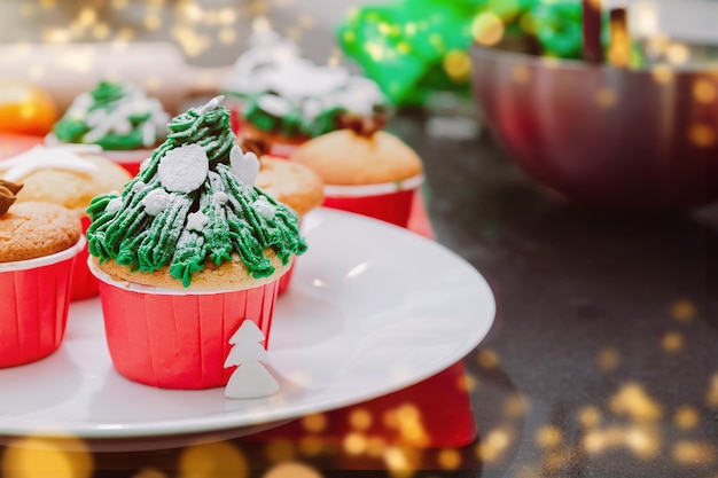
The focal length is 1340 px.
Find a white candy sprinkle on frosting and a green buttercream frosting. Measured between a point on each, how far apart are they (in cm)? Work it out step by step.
White candy sprinkle on frosting: pixel (184, 169), depth: about 41.8 cm
Green buttercream frosting: pixel (179, 209), depth: about 41.6 cm
Difference in the image plane: about 1.3 cm
Depth difference = 41.8 - 41.6 = 0.2 cm
Total distance = sqrt(difference in the image plane^2 + depth difference^2) = sqrt(1.3^2 + 0.2^2) = 1.3 cm
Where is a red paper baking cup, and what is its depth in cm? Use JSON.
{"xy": [177, 330], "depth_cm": 42.5}
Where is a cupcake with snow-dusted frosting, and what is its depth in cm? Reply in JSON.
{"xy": [188, 253], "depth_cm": 40.9}
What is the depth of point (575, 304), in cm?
55.3
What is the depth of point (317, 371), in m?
0.44
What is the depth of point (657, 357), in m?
0.50
